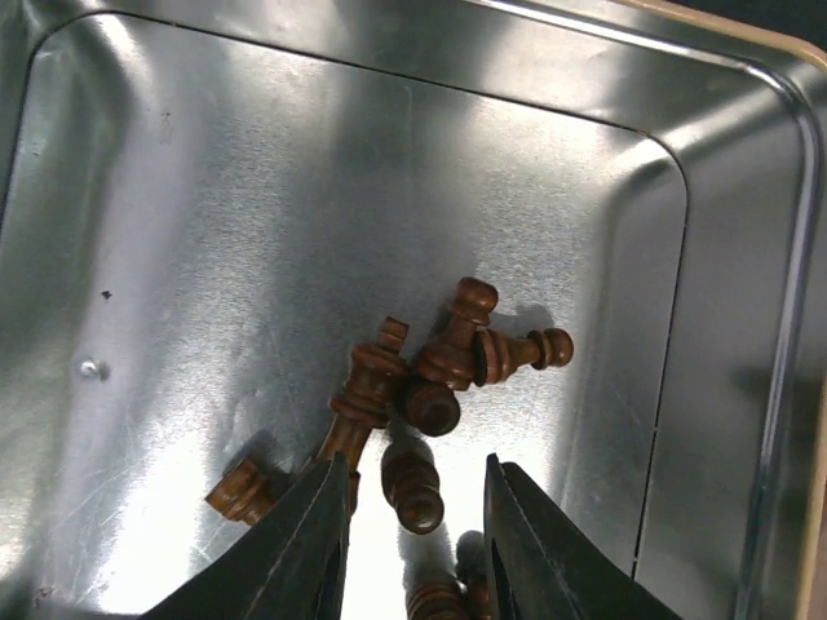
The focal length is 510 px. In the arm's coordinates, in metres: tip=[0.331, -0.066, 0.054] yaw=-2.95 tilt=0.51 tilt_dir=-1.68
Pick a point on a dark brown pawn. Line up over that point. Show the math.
Dark brown pawn: at (408, 477)
Going straight down, the gripper lands at: (393, 440)
Error right in the image ≈ 0.003 m
Error up in the image ≈ -0.008 m
Image right, in the arm's axes = (cos(yaw), sin(yaw)) = (cos(-2.95), sin(-2.95)) = (-0.982, -0.190)
Image up, in the arm's axes = (-sin(yaw), cos(yaw)) = (0.190, -0.982)
Move = error right × image right + error up × image up = 0.003 × (-0.982, -0.190) + (-0.008) × (0.190, -0.982) = (-0.004, 0.007) m
Target = tip + move = (0.331, -0.066) + (-0.004, 0.007) = (0.327, -0.059) m
Distance to move = √((-0.004)² + 0.007²) = 0.008 m
Lined up before moving (within 0.02 m)? 0.008 < 0.02, so yes
